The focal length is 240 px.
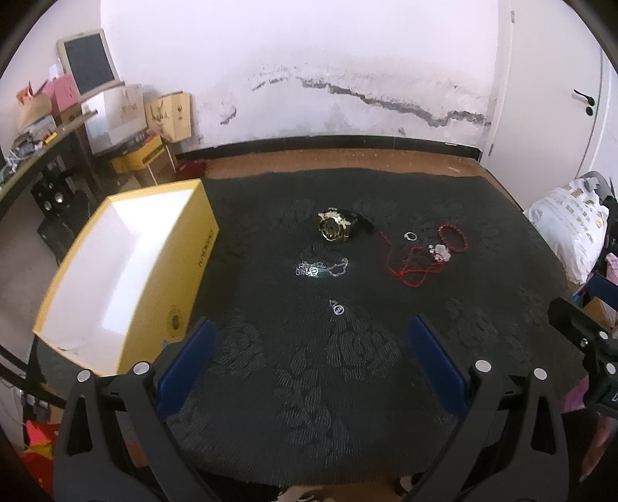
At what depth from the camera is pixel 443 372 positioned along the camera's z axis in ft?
0.234

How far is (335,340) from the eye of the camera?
0.883ft

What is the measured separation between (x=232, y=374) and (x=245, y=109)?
1.591 metres

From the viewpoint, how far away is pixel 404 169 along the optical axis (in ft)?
4.561

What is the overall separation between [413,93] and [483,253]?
1.470 meters

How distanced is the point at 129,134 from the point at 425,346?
1.630m

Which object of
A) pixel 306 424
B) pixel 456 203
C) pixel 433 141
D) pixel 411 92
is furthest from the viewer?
pixel 433 141

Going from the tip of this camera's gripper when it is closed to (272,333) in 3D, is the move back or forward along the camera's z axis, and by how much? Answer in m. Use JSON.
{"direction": "forward", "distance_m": 0.147}

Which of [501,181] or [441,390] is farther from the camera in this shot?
[501,181]

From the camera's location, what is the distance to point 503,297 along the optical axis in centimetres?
28.4

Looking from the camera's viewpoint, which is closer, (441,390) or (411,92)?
(441,390)

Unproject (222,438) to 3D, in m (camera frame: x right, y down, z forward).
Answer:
(-0.098, 0.211, 0.188)

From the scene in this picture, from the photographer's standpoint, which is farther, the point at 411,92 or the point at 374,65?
the point at 411,92

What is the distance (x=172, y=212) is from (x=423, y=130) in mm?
1744

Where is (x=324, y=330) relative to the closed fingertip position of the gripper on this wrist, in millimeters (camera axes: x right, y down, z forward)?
(18, 64, 147)

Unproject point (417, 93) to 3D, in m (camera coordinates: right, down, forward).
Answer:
(0.747, -1.081, 1.249)

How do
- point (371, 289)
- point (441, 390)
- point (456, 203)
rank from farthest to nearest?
1. point (456, 203)
2. point (371, 289)
3. point (441, 390)

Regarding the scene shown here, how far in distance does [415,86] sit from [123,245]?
5.831 ft

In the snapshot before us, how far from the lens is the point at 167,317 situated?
0.234 meters

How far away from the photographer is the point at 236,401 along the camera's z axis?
0.220 m

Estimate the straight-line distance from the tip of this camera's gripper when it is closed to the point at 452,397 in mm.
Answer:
88

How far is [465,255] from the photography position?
0.342 m

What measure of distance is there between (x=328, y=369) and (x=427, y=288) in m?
0.180

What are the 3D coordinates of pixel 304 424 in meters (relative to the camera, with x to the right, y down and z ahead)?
(-0.005, 0.187, 0.204)

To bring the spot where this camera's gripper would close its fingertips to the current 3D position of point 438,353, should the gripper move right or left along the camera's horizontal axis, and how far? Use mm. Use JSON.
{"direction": "right", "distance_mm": 52}

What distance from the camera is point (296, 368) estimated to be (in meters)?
0.247

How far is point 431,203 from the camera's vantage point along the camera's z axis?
0.437 meters
